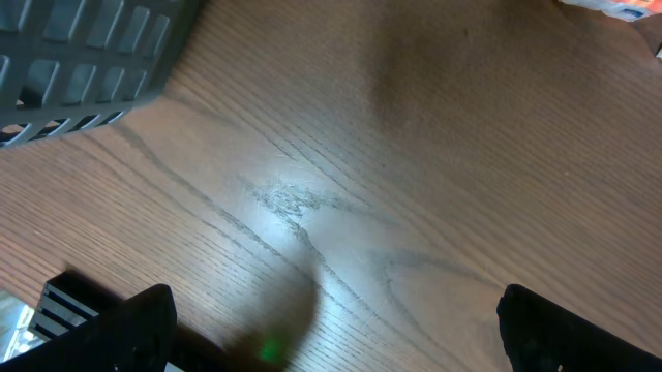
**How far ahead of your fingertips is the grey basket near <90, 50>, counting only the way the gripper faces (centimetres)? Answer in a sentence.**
The along-axis distance from the fingertips to the grey basket near <90, 50> works out to 9.9 cm.

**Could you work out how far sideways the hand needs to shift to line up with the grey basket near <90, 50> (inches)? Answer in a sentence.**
The left/right displacement of the grey basket near <90, 50> relative to the tool tip is 4.5 in left.

